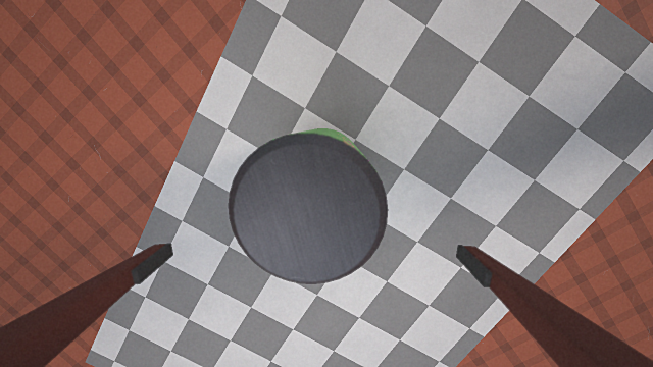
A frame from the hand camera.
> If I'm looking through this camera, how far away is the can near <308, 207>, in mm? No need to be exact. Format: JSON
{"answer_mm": 97}
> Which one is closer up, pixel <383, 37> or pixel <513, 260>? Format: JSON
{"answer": "pixel <383, 37>"}
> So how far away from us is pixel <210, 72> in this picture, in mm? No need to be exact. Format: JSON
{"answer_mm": 202}
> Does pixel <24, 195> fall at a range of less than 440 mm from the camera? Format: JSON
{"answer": true}
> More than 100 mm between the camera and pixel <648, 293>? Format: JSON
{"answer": true}
